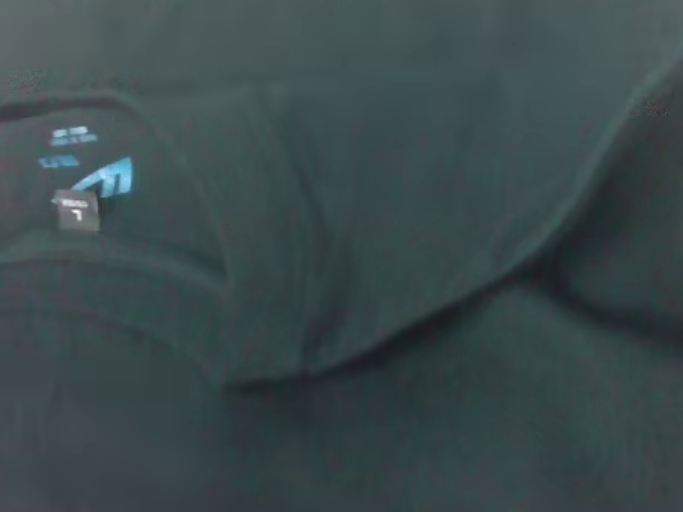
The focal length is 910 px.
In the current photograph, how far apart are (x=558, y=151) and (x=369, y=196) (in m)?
0.059

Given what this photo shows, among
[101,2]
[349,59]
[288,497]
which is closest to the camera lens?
[288,497]

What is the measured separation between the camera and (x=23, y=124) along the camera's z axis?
0.363 meters

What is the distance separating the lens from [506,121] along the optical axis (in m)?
0.264

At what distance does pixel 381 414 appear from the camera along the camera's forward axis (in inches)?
9.80

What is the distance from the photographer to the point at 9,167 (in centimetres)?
35.7

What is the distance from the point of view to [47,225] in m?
0.336

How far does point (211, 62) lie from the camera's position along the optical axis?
0.331 m

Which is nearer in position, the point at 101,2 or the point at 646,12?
the point at 646,12

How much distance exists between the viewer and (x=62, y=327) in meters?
0.314

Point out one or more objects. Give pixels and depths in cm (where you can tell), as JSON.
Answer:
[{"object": "neck label", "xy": [86, 178], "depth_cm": 33.7}, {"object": "black shirt", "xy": [506, 420]}]

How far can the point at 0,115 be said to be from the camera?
371 millimetres

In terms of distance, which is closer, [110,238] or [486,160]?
[486,160]

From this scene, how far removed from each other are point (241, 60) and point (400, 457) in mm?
155

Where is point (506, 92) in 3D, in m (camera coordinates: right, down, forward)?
(0.048, -0.048, 0.267)

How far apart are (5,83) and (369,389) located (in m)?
0.218

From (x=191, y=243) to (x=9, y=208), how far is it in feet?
0.290

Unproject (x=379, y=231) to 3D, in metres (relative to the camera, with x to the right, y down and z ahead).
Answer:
(0.011, -0.007, 0.271)
